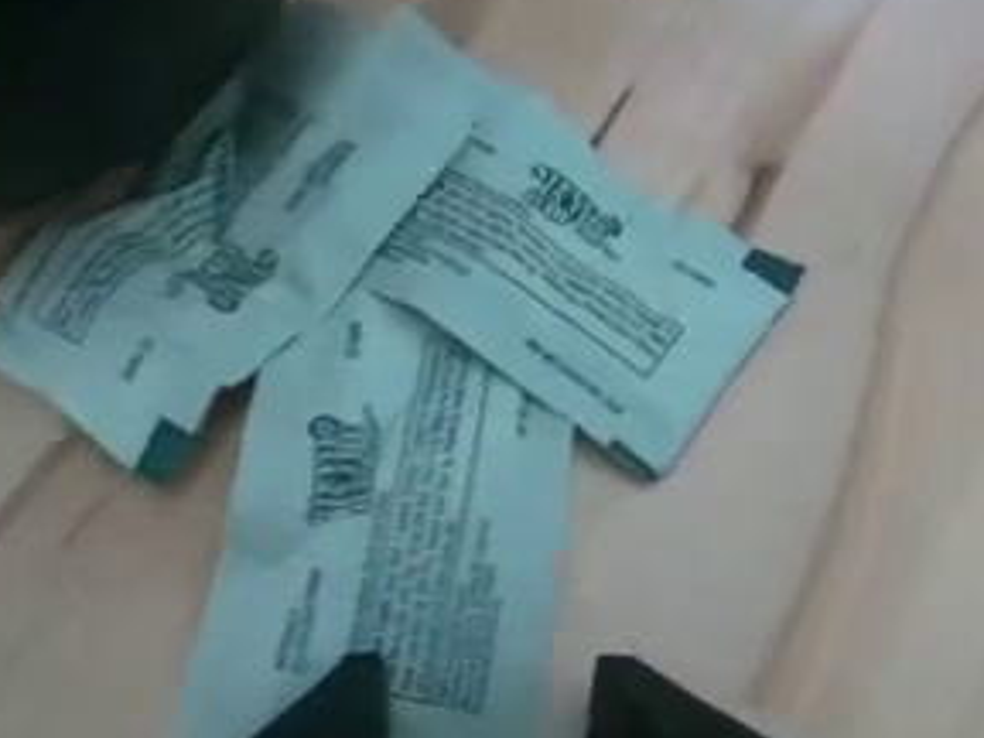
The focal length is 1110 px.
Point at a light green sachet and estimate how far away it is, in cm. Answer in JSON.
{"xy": [401, 497], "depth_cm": 10.4}
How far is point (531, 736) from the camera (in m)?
0.098
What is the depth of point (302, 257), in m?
0.109
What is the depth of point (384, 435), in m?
0.106
